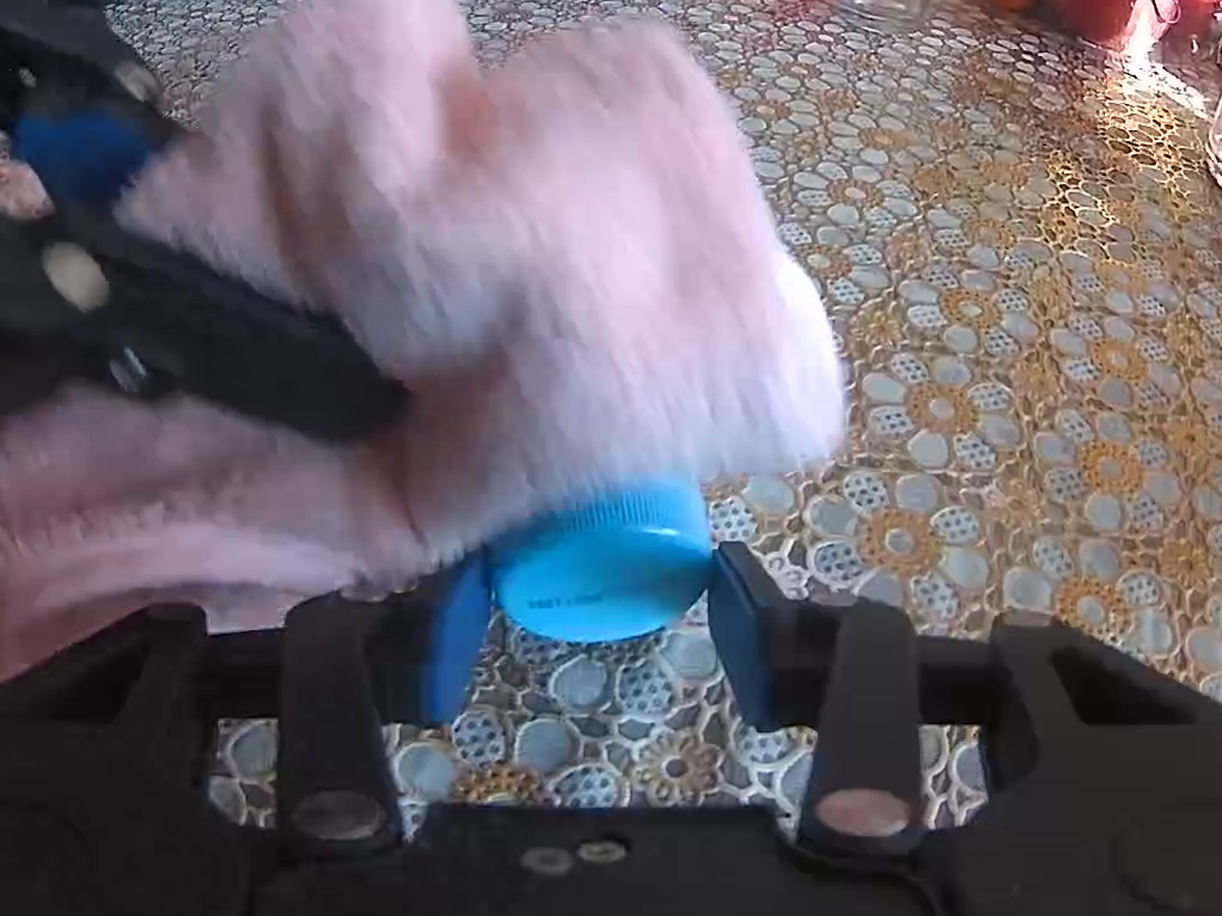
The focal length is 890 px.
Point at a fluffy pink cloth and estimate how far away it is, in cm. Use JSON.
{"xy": [545, 239], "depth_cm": 8.4}
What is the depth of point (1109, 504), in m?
0.20
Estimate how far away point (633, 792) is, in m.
0.15
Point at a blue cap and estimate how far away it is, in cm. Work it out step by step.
Pixel: (611, 568)
Edges: (501, 606), (710, 536)
Size in the image = sqrt((710 - 501)^2 + (606 - 536)^2) = 220 px
Actual size: about 3.5 cm
Depth = focal length * actual size / size in the image = 890 * 3.5 / 220 = 14.2 cm
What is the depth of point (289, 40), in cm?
9.1
